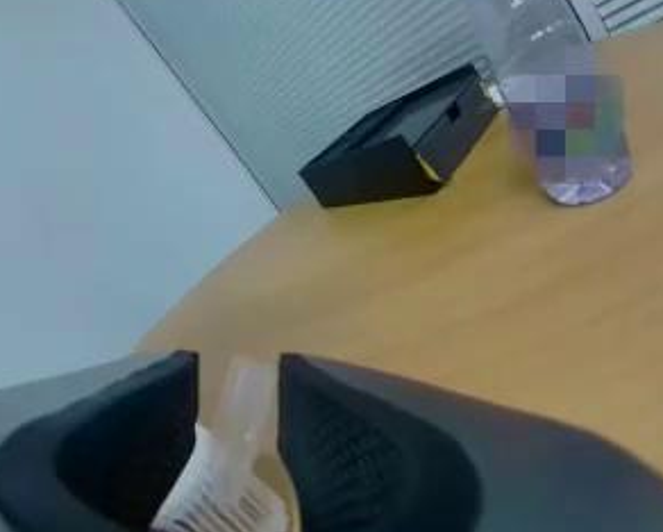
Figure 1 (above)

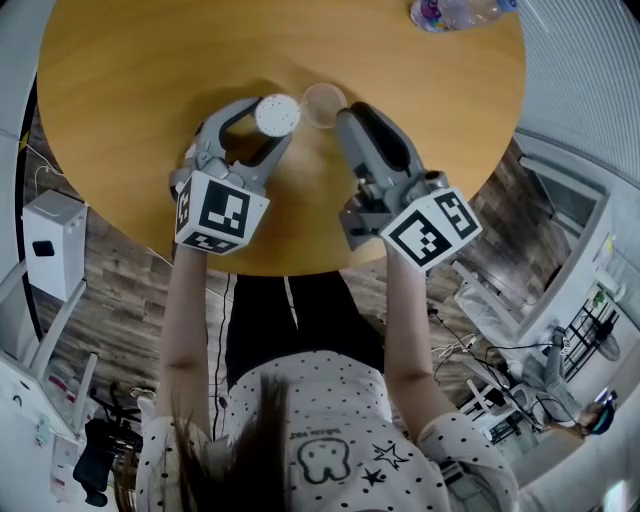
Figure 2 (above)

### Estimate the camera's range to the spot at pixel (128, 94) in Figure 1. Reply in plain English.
That's 1.108 m.

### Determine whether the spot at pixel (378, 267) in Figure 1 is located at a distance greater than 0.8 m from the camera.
no

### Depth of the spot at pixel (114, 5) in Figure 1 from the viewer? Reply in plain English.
Around 0.893 m.

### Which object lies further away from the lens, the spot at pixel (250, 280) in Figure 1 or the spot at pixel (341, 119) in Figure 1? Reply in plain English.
It would be the spot at pixel (341, 119) in Figure 1.

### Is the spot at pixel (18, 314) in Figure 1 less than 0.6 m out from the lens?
no

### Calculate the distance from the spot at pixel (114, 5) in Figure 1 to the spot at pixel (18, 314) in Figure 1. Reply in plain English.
approx 1.245 m

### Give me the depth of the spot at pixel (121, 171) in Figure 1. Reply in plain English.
Approximately 1.095 m.

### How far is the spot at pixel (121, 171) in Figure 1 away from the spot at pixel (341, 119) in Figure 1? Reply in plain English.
Around 0.858 m.

